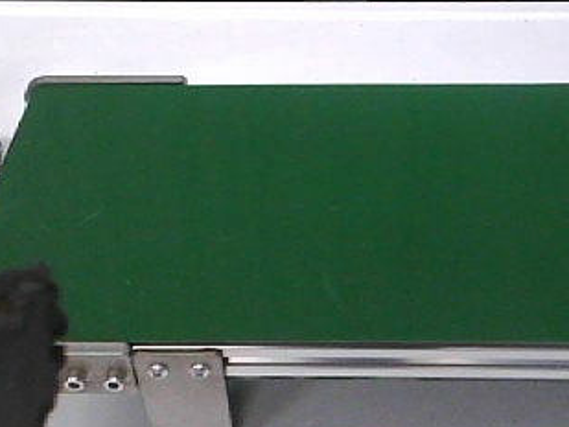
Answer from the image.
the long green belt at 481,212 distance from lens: 383 mm.
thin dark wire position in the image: No thin dark wire in this image.
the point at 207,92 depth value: 443 mm.
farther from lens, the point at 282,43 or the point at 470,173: The point at 282,43.
